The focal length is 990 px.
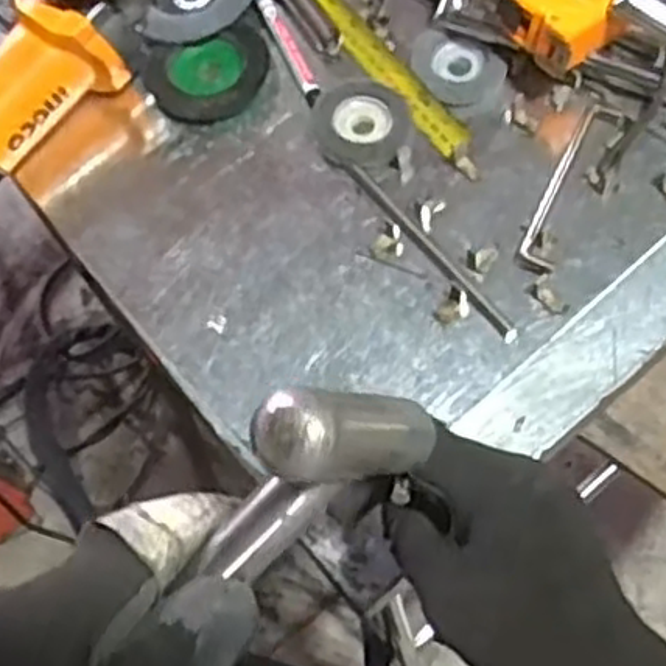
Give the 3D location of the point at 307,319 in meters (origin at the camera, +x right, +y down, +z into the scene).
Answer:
(-0.016, -0.008, 0.609)

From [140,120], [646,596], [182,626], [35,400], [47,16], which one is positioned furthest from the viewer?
[35,400]

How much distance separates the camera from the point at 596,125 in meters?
0.633

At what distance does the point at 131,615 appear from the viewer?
0.282 m

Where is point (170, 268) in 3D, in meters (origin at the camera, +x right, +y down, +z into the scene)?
(-0.103, -0.041, 0.631)

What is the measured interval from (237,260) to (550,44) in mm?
235

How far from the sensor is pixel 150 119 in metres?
0.723

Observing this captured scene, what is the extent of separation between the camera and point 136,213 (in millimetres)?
647

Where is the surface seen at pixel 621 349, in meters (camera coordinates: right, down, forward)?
(0.171, 0.010, 0.578)

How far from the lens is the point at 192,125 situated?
675mm

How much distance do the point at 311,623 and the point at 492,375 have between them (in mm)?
928

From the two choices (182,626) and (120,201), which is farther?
(120,201)

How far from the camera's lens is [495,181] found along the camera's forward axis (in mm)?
629

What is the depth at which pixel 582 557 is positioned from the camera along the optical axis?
415 mm

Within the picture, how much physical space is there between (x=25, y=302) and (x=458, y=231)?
122.2 centimetres

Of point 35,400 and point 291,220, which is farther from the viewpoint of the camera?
point 35,400

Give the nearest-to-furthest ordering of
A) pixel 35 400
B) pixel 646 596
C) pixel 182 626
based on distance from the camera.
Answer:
pixel 182 626 < pixel 646 596 < pixel 35 400

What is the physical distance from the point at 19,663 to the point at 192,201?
16.31 inches

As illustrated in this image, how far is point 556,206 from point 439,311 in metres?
0.100

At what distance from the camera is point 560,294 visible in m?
0.596

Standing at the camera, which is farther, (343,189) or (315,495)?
(343,189)

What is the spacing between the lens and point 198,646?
280 mm

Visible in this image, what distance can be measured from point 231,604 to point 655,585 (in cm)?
123.5
